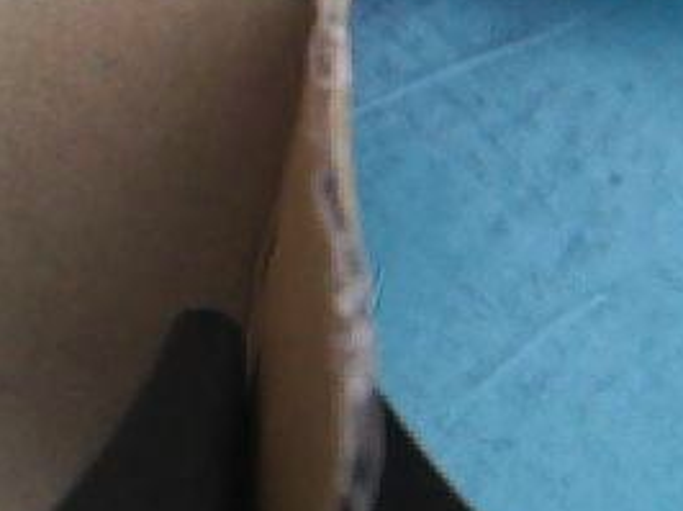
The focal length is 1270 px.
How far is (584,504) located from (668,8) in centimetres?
8.1

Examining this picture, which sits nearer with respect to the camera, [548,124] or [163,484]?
[163,484]

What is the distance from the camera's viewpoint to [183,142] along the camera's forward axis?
18.8 cm

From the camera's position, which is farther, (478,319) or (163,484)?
(478,319)

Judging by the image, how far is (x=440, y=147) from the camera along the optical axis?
202 mm

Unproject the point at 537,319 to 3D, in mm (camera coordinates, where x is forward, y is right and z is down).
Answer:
(210, 31, 10)

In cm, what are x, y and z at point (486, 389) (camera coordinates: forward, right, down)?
(21.1, 2.3, 2.1)

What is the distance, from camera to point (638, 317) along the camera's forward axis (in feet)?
0.698

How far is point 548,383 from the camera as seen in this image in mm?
212

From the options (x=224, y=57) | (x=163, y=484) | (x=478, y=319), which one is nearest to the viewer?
(x=163, y=484)

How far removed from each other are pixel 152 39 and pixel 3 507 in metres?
0.075

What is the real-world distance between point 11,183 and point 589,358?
0.096m

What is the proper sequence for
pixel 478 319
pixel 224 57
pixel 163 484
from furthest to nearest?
pixel 478 319
pixel 224 57
pixel 163 484

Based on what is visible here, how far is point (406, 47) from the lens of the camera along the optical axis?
199 mm

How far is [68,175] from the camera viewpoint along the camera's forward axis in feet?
0.616

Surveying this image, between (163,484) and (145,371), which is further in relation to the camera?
(145,371)

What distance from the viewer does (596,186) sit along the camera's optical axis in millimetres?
208

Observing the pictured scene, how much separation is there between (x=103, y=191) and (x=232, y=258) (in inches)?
0.86

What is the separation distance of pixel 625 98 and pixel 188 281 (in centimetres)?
7.5

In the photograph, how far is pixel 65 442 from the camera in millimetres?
197

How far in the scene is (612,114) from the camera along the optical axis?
20.6 centimetres

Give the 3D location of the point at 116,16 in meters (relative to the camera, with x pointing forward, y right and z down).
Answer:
(0.183, -0.033, -0.035)
